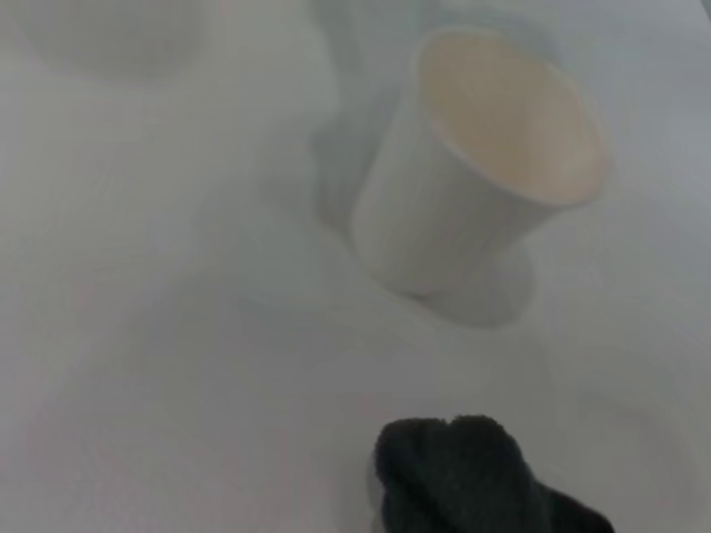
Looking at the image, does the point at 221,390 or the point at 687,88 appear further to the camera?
the point at 687,88

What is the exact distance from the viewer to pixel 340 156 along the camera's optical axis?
296 mm

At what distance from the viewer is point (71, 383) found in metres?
0.206

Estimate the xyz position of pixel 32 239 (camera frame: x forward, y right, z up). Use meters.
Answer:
(0.223, -0.108, 0.010)

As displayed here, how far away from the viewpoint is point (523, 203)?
0.670ft

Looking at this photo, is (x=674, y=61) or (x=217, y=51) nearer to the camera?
(x=217, y=51)

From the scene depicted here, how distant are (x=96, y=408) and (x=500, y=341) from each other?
0.159 metres

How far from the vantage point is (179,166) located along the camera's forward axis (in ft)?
0.852

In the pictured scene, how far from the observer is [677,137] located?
1.352ft

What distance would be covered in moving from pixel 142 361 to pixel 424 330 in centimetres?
10.9

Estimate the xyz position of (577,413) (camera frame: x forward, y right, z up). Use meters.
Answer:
(0.280, 0.089, -0.060)

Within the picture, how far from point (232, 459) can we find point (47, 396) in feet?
0.192

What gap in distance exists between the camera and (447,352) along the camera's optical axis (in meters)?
0.269

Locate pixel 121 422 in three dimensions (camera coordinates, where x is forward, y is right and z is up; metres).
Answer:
(0.207, -0.074, -0.047)

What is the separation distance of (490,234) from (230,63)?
14.6 centimetres

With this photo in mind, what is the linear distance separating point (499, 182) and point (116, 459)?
14.0 cm

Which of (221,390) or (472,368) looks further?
(472,368)

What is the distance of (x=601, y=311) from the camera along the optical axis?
315 millimetres

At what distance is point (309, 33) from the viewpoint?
32.6cm

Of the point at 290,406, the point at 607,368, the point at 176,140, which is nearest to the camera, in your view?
the point at 290,406

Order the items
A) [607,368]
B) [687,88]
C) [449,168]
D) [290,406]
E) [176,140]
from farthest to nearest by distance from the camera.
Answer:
[687,88] → [607,368] → [176,140] → [290,406] → [449,168]

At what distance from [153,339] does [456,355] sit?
0.117m

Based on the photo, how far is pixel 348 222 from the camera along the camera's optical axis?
0.279m
